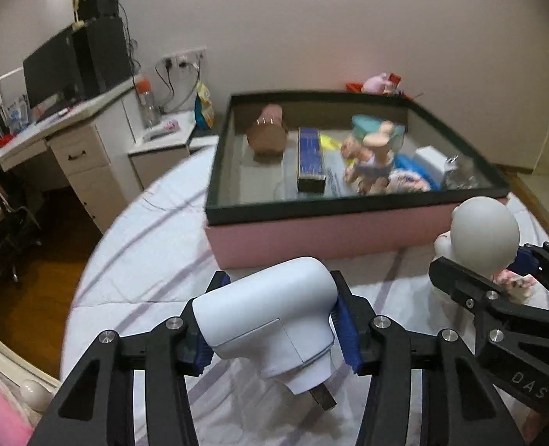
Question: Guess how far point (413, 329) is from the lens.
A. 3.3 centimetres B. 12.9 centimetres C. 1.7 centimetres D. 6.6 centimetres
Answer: B.

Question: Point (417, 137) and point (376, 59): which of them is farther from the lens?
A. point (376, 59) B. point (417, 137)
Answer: A.

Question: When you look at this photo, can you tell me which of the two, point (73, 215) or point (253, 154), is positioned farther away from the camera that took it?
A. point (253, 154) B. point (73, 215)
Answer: B.

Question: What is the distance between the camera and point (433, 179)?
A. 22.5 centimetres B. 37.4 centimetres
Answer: A.

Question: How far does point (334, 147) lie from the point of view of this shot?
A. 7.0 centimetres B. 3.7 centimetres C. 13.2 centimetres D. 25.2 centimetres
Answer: D.

